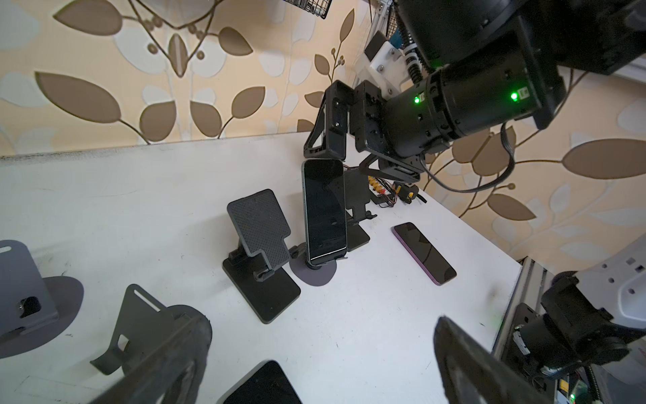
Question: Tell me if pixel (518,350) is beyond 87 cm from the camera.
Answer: nope

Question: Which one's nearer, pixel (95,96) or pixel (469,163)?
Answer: pixel (95,96)

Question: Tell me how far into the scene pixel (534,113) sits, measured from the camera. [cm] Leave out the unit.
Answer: 15.6

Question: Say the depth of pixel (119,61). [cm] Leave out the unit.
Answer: 42.7

